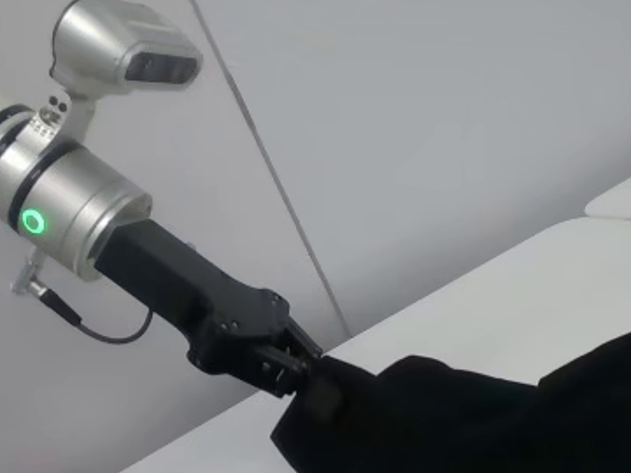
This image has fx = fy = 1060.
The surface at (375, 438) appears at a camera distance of 58.3 centimetres.
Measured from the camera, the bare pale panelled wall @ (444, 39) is 90.0 centimetres away.
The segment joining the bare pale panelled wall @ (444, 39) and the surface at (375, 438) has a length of 42.9 centimetres.
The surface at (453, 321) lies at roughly 76.6 centimetres from the camera.
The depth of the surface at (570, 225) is 85.6 centimetres.
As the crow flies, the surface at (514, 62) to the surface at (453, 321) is 27.2 centimetres.
